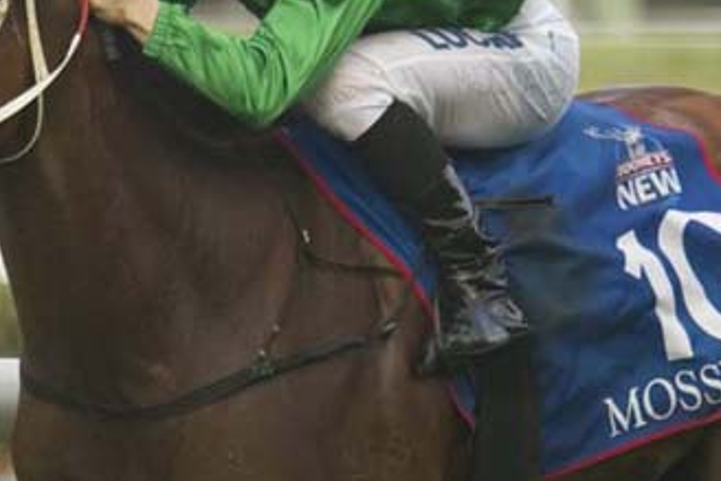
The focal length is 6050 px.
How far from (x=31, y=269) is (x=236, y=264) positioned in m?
0.37

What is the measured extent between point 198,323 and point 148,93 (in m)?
0.33

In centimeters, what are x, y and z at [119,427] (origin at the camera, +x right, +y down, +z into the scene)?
(-33, 26, 830)

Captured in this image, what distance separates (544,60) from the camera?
9.03 m

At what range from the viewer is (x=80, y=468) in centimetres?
831

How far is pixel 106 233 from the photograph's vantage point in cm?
831

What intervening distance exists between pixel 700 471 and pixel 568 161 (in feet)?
2.17

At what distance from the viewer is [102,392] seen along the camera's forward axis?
8309 millimetres

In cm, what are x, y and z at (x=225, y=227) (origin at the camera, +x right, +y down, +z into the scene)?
(-19, -2, 851)

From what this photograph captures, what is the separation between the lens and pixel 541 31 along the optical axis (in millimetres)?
9137

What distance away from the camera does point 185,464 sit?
8.22 m

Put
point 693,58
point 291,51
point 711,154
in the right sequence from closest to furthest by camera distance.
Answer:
point 291,51
point 711,154
point 693,58

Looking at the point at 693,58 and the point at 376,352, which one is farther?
the point at 693,58

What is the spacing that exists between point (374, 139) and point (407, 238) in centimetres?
22

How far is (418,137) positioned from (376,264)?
0.70ft

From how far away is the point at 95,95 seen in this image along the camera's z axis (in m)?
8.29

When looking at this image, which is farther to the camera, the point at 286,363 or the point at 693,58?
the point at 693,58

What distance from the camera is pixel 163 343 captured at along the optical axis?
835 centimetres

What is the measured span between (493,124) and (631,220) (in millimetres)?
338

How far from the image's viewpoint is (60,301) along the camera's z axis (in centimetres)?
830

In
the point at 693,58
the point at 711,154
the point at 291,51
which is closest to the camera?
the point at 291,51

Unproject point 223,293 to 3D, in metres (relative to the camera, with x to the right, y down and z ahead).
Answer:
(-0.19, 0.07, 8.48)
